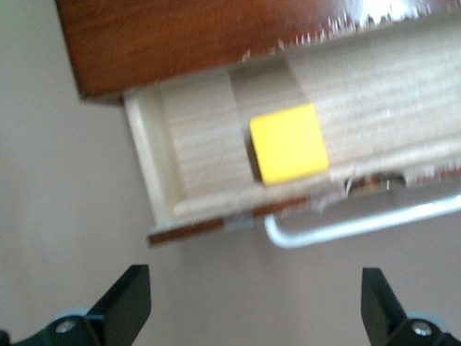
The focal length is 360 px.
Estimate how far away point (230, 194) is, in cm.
28.4
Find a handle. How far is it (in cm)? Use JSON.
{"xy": [454, 203], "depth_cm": 27.2}
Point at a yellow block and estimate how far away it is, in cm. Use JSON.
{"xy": [287, 142], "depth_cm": 26.4}
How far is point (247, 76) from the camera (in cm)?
31.4
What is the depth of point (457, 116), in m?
0.303
